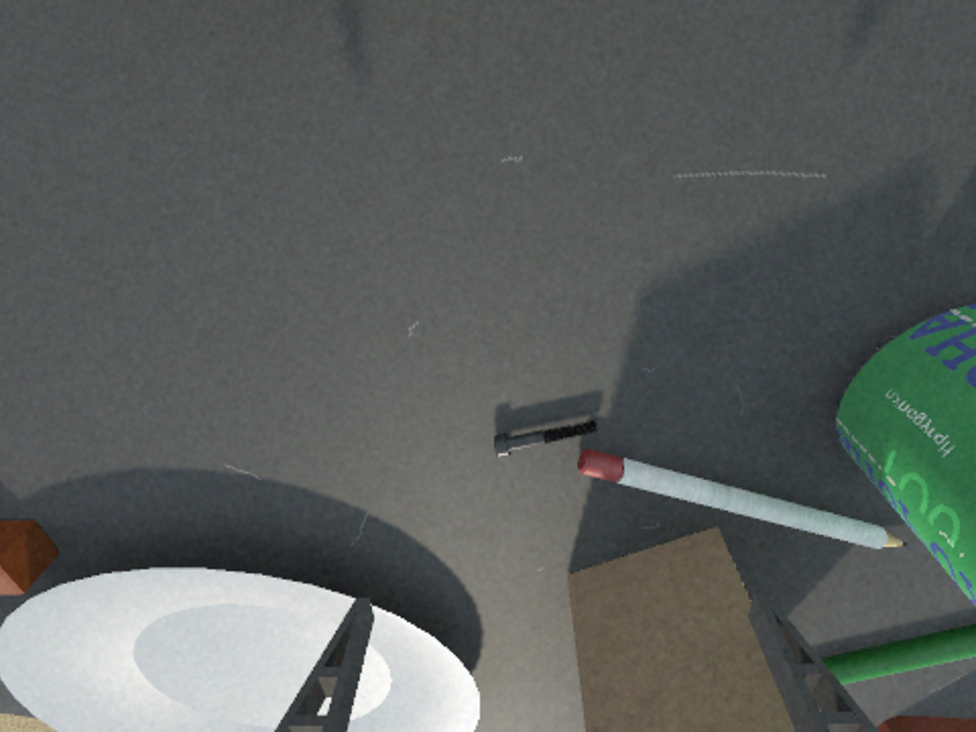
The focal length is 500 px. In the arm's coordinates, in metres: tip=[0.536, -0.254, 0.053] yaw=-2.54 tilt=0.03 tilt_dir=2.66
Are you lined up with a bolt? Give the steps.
Bolt: at (539, 438)
Going straight down, the gripper lands at: (544, 444)
Error right in the image ≈ -0.002 m
Error up in the image ≈ 0.008 m
Image right, in the arm's axes = (cos(yaw), sin(yaw)) = (cos(-2.54), sin(-2.54)) = (-0.824, -0.566)
Image up, in the arm's axes = (-sin(yaw), cos(yaw)) = (0.566, -0.824)
Move = error right × image right + error up × image up = -0.002 × (-0.824, -0.566) + 0.008 × (0.566, -0.824) = (0.006, -0.005) m
New position = tip + move = (0.536, -0.254) + (0.006, -0.005) = (0.542, -0.259) m
Length of the move = √(0.006² + (-0.005)²) = 0.008 m
Lined up (within 0.02 m)? 0.008 < 0.02, so yes
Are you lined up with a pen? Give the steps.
Pen: at (733, 499)
Going straight down, the gripper lands at: (544, 444)
Error right in the image ≈ 0.068 m
Error up in the image ≈ -0.021 m
Image right, in the arm's axes = (cos(yaw), sin(yaw)) = (cos(-2.54), sin(-2.54)) = (-0.824, -0.566)
Image up, in the arm's axes = (-sin(yaw), cos(yaw)) = (0.566, -0.824)
Move = error right × image right + error up × image up = 0.068 × (-0.824, -0.566) + (-0.021) × (0.566, -0.824) = (-0.068, -0.021) m
New position = tip + move = (0.536, -0.254) + (-0.068, -0.021) = (0.468, -0.275) m
Length of the move = √((-0.068)² + (-0.021)²) = 0.071 m
Lined up (within 0.02 m)? 0.071 ≥ 0.02, so no
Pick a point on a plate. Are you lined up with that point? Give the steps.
Plate: at (214, 657)
Going straight down, the gripper lands at: (544, 444)
Error right in the image ≈ -0.158 m
Error up in the image ≈ -0.131 m
Image right, in the arm's axes = (cos(yaw), sin(yaw)) = (cos(-2.54), sin(-2.54)) = (-0.824, -0.566)
Image up, in the arm's axes = (-sin(yaw), cos(yaw)) = (0.566, -0.824)
Move = error right × image right + error up × image up = -0.158 × (-0.824, -0.566) + (-0.131) × (0.566, -0.824) = (0.056, 0.197) m
New position = tip + move = (0.536, -0.254) + (0.056, 0.197) = (0.592, -0.057) m
Length of the move = √(0.056² + 0.197²) = 0.205 m
Lined up (within 0.02 m)? 0.205 ≥ 0.02, so no
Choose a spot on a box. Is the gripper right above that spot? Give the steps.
Box: at (672, 643)
Going straight down, the gripper lands at: (544, 444)
Error right in the image ≈ 0.042 m
Error up in the image ≈ -0.058 m
Image right, in the arm's axes = (cos(yaw), sin(yaw)) = (cos(-2.54), sin(-2.54)) = (-0.824, -0.566)
Image up, in the arm's axes = (-sin(yaw), cos(yaw)) = (0.566, -0.824)
Move = error right × image right + error up × image up = 0.042 × (-0.824, -0.566) + (-0.058) × (0.566, -0.824) = (-0.067, 0.024) m
New position = tip + move = (0.536, -0.254) + (-0.067, 0.024) = (0.469, -0.230) m
Length of the move = √((-0.067)² + 0.024²) = 0.071 m
Lined up (within 0.02 m)? 0.071 ≥ 0.02, so no
